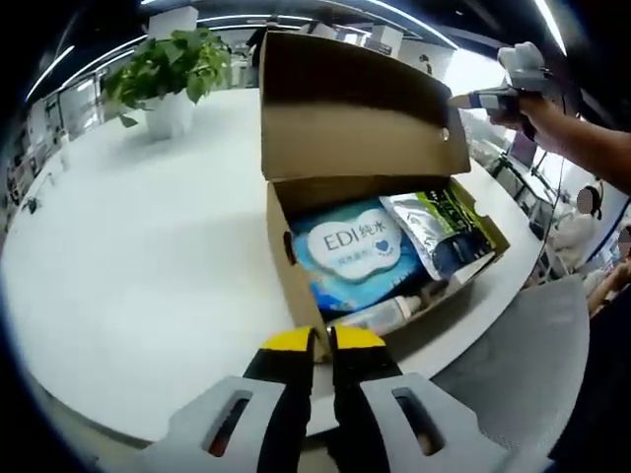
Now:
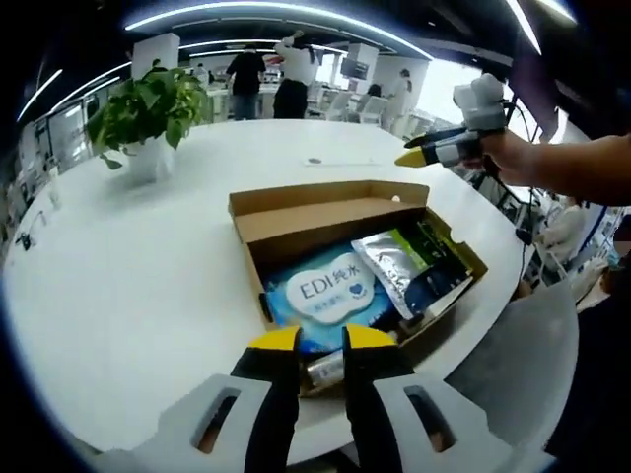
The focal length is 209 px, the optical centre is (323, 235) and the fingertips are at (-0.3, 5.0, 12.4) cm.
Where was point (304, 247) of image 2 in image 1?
[331, 197]
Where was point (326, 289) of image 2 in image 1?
[352, 242]
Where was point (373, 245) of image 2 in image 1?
[401, 204]
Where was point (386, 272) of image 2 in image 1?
[414, 231]
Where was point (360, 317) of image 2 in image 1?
[385, 276]
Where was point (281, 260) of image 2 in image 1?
[306, 208]
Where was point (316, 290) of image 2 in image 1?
[341, 242]
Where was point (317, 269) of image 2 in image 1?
[343, 221]
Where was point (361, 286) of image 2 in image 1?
[387, 243]
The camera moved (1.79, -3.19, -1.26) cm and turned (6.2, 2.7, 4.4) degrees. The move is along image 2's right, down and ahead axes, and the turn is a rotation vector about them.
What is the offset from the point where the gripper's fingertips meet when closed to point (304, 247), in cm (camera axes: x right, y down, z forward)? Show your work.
Same point in image 1: (331, 197)
Lens distortion: small
Without the rotation = (331, 197) rotated by (-6.2, -2.7, -4.4) degrees = (319, 220)
Disparity in y = 220 - 247 = -27 px
Pixels from centre = 220 - 235 = -15 px
Depth = (focal length * move down - pixels from centre * move ahead) / disparity = (209 * (-3.19) - (-15) * (-1.26)) / (-27) = (-666.71 - 18.9) / (-27) = -685.61 / (-27) = 25.4 cm
Right of the camera: about -2.4 cm
Down from the camera: about 1.6 cm
From the fingertips = (right, down, depth) - fingertips = (-2.4, 1.6, 25.4) - (-0.3, 5.0, 12.4) = (-2.1, -3.4, 13.0) cm
Between the fingers? no
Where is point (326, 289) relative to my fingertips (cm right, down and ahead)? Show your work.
Same point in image 1: (352, 242)
Lens distortion: small
Without the rotation = (352, 242) rotated by (-6.2, -2.7, -4.4) degrees = (344, 263)
Disparity in y = 263 - 289 = -26 px
Pixels from centre = 263 - 235 = 28 px
Depth = (focal length * move down - pixels from centre * move ahead) / disparity = (209 * (-3.19) - 28 * (-1.26)) / (-26) = (-666.71 - (-35.28)) / (-26) = -631.43 / (-26) = 24.3 cm
Right of the camera: about 0.4 cm
Down from the camera: about 6.5 cm
From the fingertips = (right, down, depth) - fingertips = (0.4, 6.5, 24.3) - (-0.3, 5.0, 12.4) = (0.7, 1.5, 11.9) cm
Between the fingers? no
